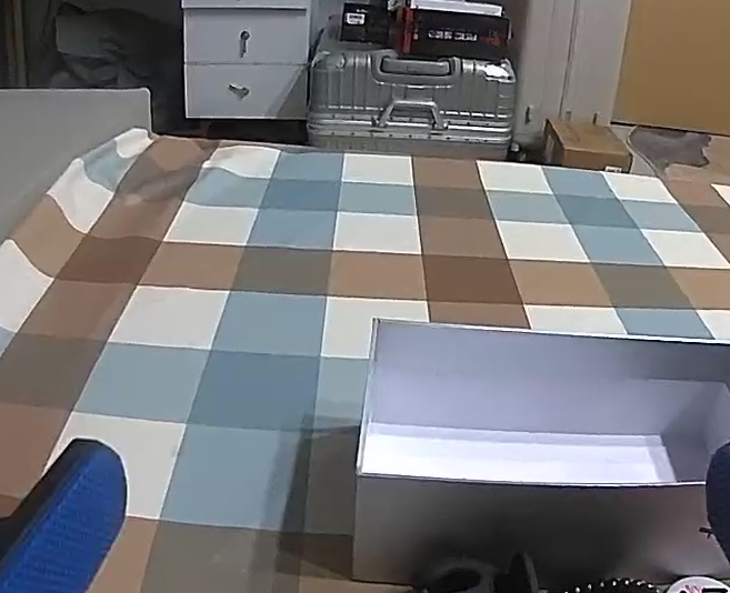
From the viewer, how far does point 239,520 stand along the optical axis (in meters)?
0.283

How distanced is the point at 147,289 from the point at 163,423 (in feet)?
0.432

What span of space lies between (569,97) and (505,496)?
1.652 metres

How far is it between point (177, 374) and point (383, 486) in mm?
176

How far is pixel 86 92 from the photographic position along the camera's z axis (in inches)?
26.03

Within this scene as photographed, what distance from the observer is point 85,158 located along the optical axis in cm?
53.1

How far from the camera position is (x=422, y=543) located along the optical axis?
242mm

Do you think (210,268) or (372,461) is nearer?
(372,461)

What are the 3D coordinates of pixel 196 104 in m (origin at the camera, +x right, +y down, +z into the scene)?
(-0.462, -0.511, 1.763)

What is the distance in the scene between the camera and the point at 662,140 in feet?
7.090

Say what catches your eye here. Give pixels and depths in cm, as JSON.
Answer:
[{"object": "cloth", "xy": [237, 340], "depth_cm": 39.4}, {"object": "empty box", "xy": [559, 440], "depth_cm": 32.8}]

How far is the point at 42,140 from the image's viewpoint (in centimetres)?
53.9

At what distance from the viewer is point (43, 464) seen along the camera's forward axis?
29.8 centimetres

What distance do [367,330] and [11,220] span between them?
25.9 cm

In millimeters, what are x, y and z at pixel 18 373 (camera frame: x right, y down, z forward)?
(-197, 46, 352)

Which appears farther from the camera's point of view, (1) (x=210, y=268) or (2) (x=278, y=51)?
(2) (x=278, y=51)

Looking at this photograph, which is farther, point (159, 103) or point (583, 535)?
point (159, 103)

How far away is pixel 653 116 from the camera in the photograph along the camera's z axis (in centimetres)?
224.1
